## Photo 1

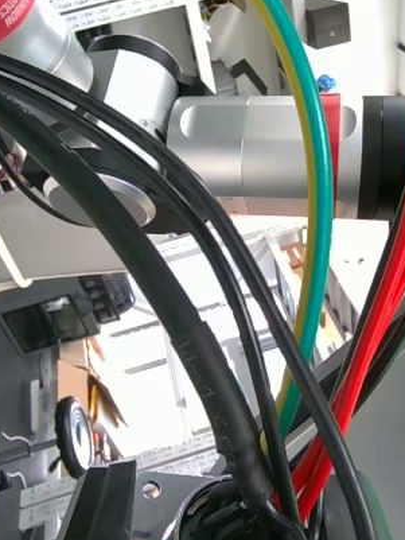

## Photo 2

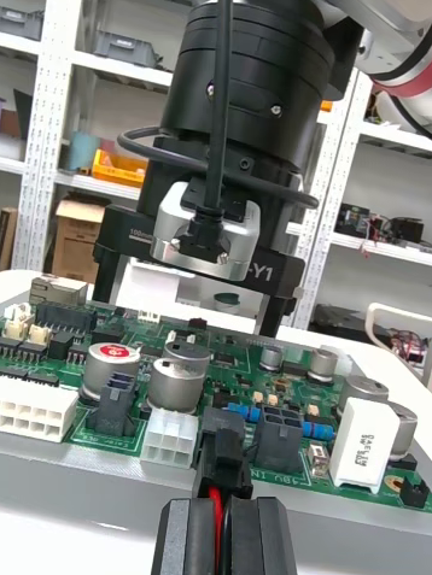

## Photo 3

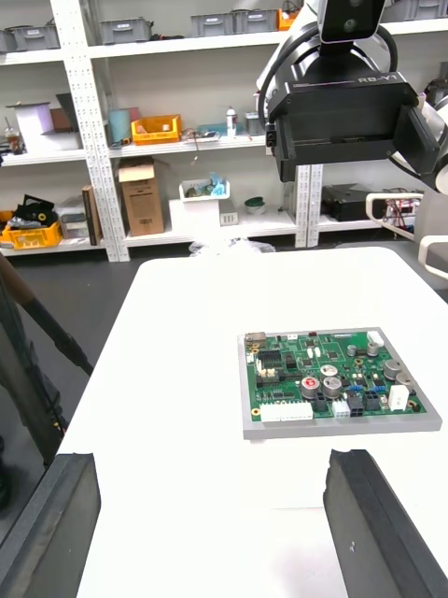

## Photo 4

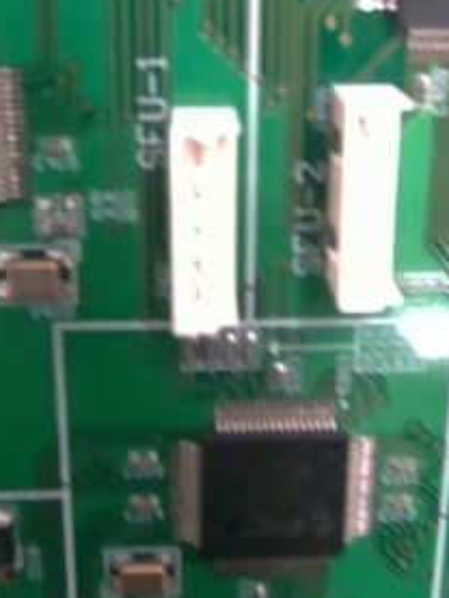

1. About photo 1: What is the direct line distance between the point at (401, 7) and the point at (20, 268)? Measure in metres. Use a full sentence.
A straight line from the point at (401, 7) to the point at (20, 268) would be 2.83 m long.
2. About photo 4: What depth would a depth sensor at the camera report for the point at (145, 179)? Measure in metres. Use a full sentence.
The point at (145, 179) appears at a camera distance of 0.05 m.
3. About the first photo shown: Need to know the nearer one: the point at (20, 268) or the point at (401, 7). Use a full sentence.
Of the point at (401, 7) and the point at (20, 268), the one nearer the lens is the point at (20, 268).
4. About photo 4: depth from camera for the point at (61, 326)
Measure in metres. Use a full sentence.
The range from the camera to the point at (61, 326) is 0.05 m.
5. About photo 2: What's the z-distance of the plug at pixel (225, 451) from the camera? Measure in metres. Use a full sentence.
Judging by eye, the plug at pixel (225, 451) is 0.12 m from the camera.
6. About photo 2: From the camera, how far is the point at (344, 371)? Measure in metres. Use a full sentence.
The camera sees the point at (344, 371) at a depth of 0.24 m.
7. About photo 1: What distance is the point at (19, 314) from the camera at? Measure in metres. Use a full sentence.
The estimated depth of the point at (19, 314) from the camera is 2.58 m.
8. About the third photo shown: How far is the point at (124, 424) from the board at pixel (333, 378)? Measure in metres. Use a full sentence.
Between the point at (124, 424) and the board at pixel (333, 378), the distance is 0.34 m.
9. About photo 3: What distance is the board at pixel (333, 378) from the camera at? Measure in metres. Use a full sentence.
The distance between the lens and the board at pixel (333, 378) is 0.39 m.
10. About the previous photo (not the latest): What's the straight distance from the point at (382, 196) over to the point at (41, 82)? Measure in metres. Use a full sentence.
The estimated distance from the point at (41, 82) to the point at (382, 196) is 2.26 m.
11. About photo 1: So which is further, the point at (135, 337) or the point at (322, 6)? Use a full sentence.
Seen from the camera, of the point at (135, 337) and the point at (322, 6) the further one is the point at (135, 337).
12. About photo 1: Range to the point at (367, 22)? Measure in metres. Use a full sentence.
Measured from the camera, the point at (367, 22) is 2.95 m away.
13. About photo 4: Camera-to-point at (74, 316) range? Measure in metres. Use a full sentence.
Measured from the camera, the point at (74, 316) is 0.05 m away.
